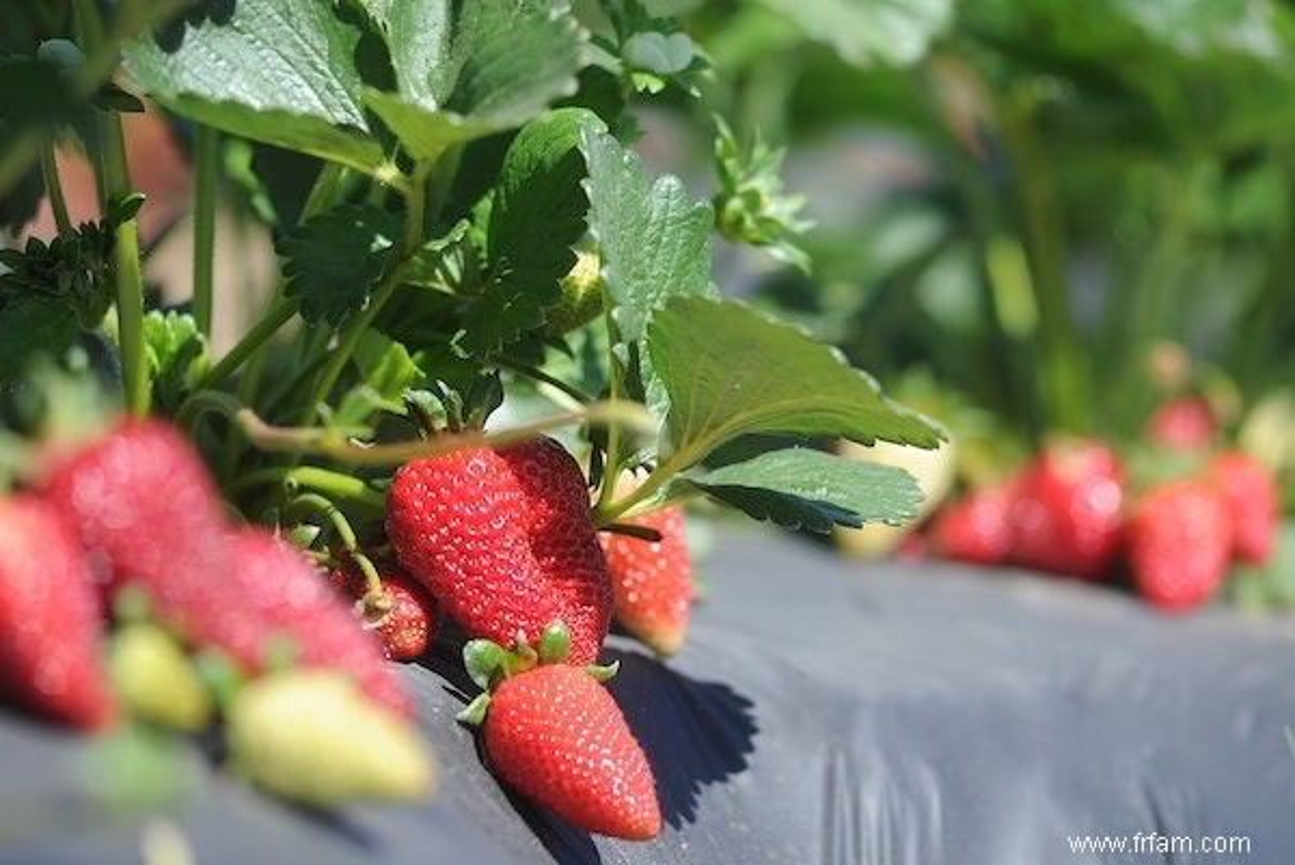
What's the depth to the surface at column 566, row 158?
[A] 54.8 cm
[B] 141.9 cm
[C] 228.4 cm
[D] 88.1 cm
[A]
Guess how far the surface at column 499, row 268 is from the lens.
[A] 121.5 cm
[B] 55.2 cm
[C] 180.1 cm
[D] 81.9 cm
[B]
What's the depth of the pale yellow strawberry located at column 324, row 740 in this frame?
[A] 42.1 cm
[B] 77.7 cm
[A]
Distance from camera to the surface at column 678, row 227 minus distance to the strawberry stem located at column 426, row 445: what is it?
[A] 7.4 cm
[B] 1.5 cm
[C] 3.4 cm
[D] 16.2 cm
[A]
Between the strawberry stem located at column 426, row 445 and the surface at column 566, row 158, how far is it?
[A] 4.7 cm
[B] 9.7 cm
[C] 2.3 cm
[D] 20.2 cm
[B]
What is the depth value of the green leaf located at column 762, row 382?
[A] 35.4 cm
[B] 75.1 cm
[C] 51.6 cm
[D] 24.4 cm
[C]
How far off is the surface at column 853, row 717 from whoever took this picture?
[A] 66.4 cm
[B] 129.3 cm
[A]
what is distance between the pale yellow strawberry located at column 324, row 740 and the green leaf located at column 762, row 382
[A] 26.9 cm
[B] 6.0 cm
[C] 12.7 cm
[C]
